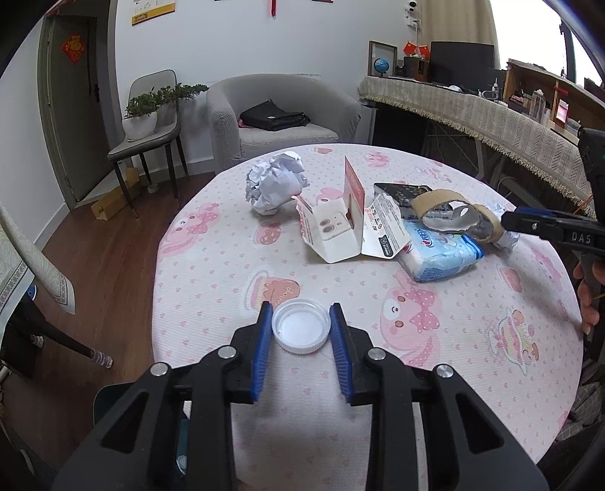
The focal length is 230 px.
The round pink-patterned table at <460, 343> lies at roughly 11.3 cm from the camera.
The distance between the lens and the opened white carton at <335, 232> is 18.9 cm.
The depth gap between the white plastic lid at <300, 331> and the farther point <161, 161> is 126.4 cm.
